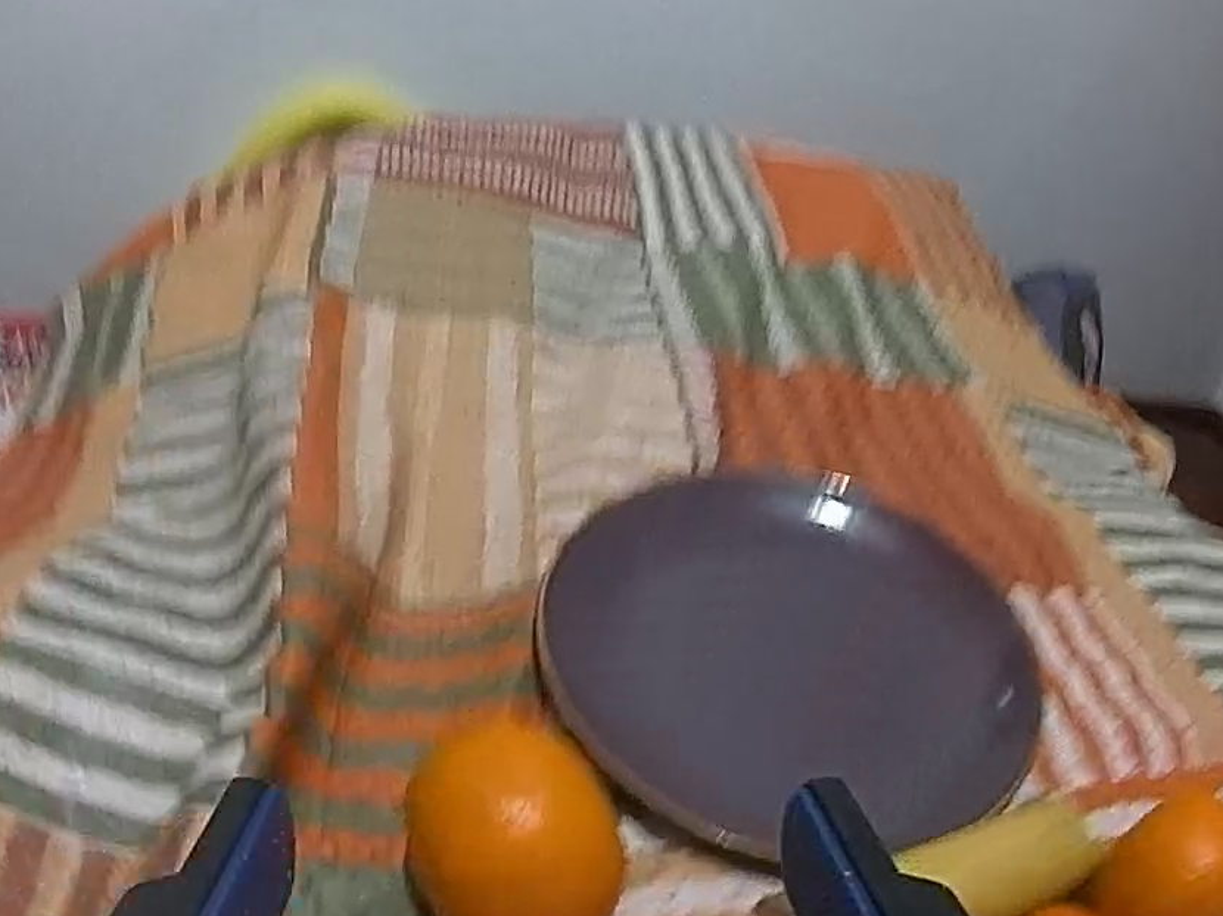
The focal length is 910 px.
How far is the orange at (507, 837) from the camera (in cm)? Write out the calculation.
Actual size ~ 5.5 cm
Edge pixels: (412, 876), (609, 797)
Apparent size = sqrt((609 - 412)**2 + (876 - 797)**2) = 212 px
Distance = focal length * actual size / apparent size = 910 * 5.5 / 212 = 23.6 cm
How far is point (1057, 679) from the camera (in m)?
0.32
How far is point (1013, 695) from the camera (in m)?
0.30
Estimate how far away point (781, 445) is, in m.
0.44
